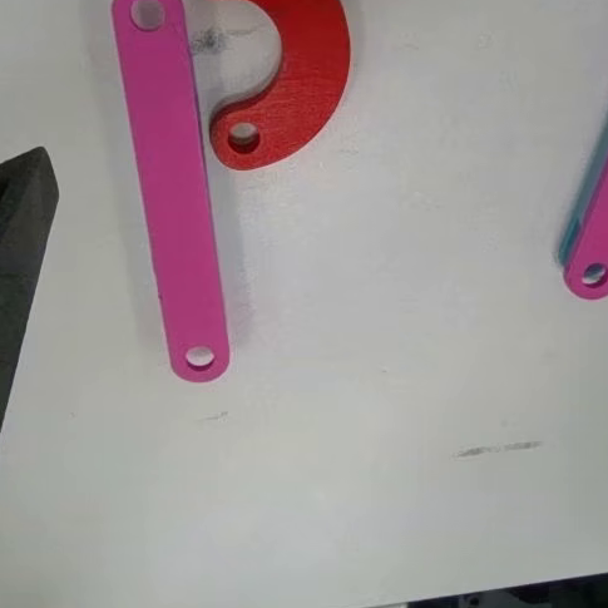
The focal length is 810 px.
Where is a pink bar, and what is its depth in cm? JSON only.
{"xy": [171, 177], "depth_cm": 24.3}
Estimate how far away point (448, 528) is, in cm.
32.2
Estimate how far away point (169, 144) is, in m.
0.239
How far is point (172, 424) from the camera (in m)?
0.291
